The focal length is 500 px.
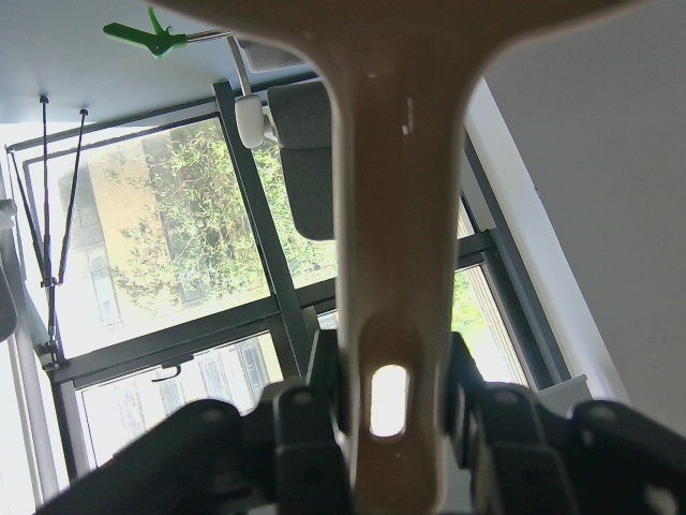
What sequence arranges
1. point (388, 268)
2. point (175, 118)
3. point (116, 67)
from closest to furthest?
point (388, 268) < point (116, 67) < point (175, 118)

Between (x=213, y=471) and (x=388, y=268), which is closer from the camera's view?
(x=213, y=471)

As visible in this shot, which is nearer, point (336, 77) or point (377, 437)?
point (336, 77)

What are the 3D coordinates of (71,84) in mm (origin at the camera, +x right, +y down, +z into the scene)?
(-934, -582, 1670)

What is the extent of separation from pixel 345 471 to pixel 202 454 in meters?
0.029

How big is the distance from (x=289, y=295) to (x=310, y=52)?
2.014 metres

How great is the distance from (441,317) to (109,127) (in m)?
2.206

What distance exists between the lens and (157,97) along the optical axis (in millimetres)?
1904

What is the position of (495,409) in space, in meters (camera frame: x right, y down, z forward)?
(0.032, 0.033, 0.107)

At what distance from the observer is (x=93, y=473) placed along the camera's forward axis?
3.38 inches

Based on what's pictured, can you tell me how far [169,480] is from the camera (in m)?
0.089

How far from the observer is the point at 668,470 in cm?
8.9

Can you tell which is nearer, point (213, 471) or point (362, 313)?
point (213, 471)

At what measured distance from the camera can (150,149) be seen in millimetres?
2101

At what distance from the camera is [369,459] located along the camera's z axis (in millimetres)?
136

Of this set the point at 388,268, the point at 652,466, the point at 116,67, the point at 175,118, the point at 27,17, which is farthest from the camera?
the point at 175,118

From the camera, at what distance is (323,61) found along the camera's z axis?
0.360ft

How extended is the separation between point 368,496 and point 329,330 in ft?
0.156

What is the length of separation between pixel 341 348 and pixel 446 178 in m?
0.052

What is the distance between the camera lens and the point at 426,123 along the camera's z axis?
0.365 ft

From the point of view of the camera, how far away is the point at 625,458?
9.5 cm

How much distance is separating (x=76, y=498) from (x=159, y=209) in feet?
7.040

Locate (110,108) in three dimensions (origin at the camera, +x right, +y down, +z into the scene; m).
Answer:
(-0.897, -0.558, 1.876)
